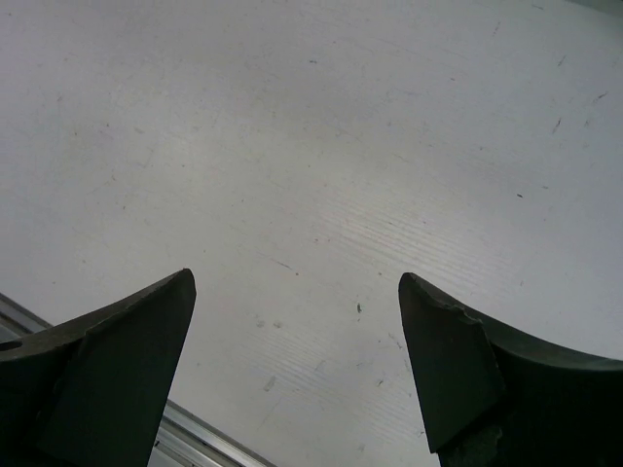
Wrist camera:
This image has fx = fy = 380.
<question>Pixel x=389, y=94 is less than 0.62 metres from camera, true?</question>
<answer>yep</answer>
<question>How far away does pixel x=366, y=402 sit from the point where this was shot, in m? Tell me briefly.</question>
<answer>Pixel x=366, y=402 sits 0.316 metres from the camera.</answer>
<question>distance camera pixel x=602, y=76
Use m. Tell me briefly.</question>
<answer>Pixel x=602, y=76 is at a depth of 0.318 metres.</answer>
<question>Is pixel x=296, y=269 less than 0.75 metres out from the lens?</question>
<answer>yep</answer>
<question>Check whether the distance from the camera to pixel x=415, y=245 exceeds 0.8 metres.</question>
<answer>nope</answer>
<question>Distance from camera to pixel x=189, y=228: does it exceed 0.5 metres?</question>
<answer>nope</answer>
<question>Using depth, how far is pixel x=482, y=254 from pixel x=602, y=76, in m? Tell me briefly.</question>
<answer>From pixel x=482, y=254 to pixel x=602, y=76 it is 0.182 metres.</answer>
